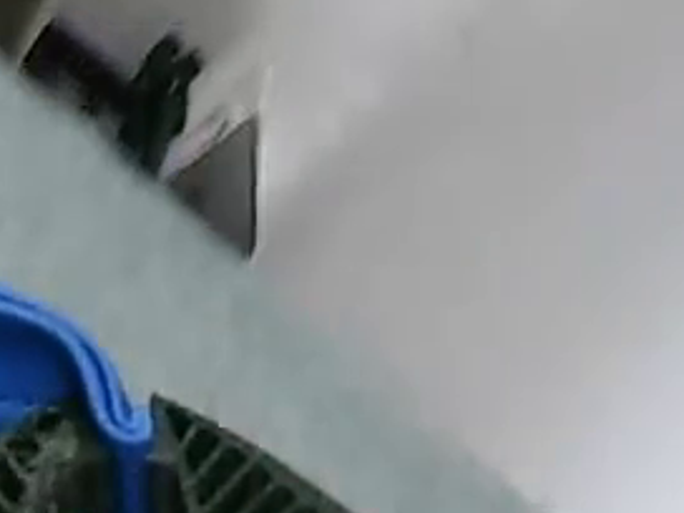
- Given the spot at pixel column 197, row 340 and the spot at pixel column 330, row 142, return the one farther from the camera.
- The spot at pixel column 330, row 142 lies farther out.
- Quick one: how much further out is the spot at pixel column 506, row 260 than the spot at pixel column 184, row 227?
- Depth difference is 36.7 centimetres.
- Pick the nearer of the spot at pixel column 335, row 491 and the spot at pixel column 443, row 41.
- That would be the spot at pixel column 335, row 491.
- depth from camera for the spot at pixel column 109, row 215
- Roughly 50.0 centimetres.
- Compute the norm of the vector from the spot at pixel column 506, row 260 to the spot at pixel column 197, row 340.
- Looks like 45.3 centimetres.
